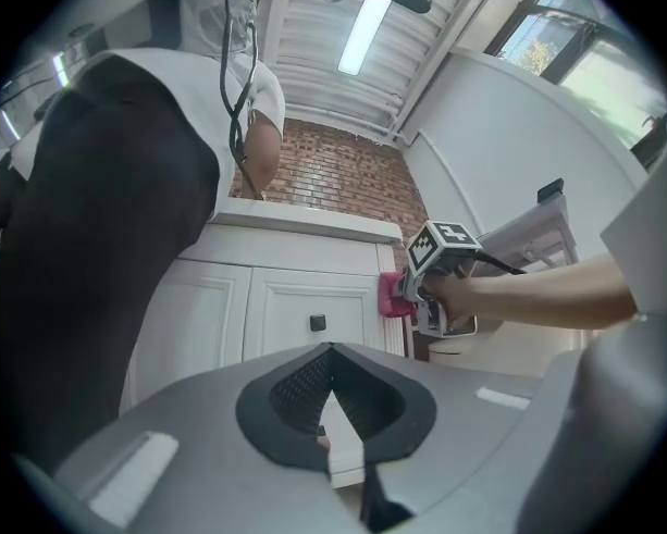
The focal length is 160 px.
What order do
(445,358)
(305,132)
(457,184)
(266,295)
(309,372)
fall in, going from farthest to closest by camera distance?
1. (305,132)
2. (457,184)
3. (445,358)
4. (266,295)
5. (309,372)

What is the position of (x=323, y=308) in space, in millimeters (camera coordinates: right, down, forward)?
(-20, 86, 334)

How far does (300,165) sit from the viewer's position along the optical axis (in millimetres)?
1139

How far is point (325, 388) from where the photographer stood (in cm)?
9.6

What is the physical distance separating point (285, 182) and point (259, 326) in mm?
1046

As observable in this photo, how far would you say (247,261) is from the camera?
1.053ft

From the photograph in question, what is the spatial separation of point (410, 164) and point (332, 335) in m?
2.059

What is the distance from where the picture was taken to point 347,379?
8.6 cm

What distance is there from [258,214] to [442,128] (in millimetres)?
1925

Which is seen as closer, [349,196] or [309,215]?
[309,215]

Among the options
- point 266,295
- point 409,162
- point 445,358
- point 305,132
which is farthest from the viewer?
point 409,162

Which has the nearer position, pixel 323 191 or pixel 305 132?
pixel 323 191

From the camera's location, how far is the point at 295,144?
4.036ft

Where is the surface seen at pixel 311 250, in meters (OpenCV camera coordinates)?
(-0.050, -0.037, 0.371)

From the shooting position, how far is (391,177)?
1.453 m

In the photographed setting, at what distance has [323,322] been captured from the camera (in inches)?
12.07

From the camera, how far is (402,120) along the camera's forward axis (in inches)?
62.44

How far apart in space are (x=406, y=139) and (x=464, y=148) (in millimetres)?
968

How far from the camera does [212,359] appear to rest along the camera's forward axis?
237 millimetres

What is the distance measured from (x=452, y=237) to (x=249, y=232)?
38.7 centimetres

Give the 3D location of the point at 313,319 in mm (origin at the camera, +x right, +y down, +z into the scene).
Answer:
(-37, 100, 304)

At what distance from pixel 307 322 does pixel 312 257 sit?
0.467 ft

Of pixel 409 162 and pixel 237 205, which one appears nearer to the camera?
pixel 237 205
